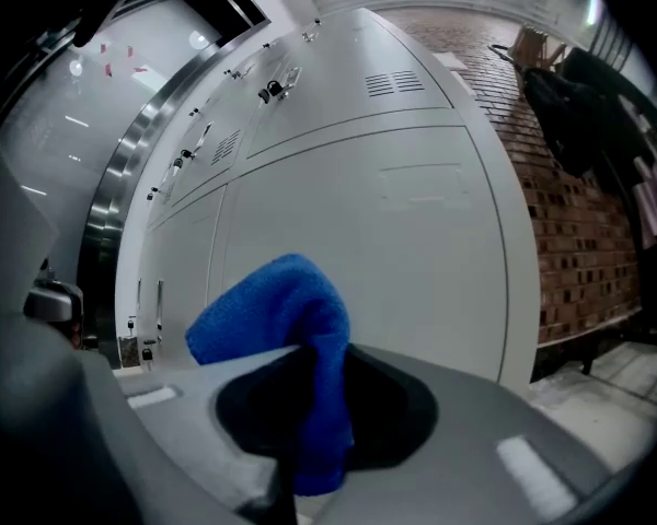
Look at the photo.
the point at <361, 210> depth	0.12 m.
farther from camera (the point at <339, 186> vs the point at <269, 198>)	The point at <269, 198>.
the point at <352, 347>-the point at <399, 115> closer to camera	The point at <352, 347>.
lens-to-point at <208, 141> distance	0.29 m.
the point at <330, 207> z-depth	0.13 m.
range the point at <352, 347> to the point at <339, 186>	0.12 m.
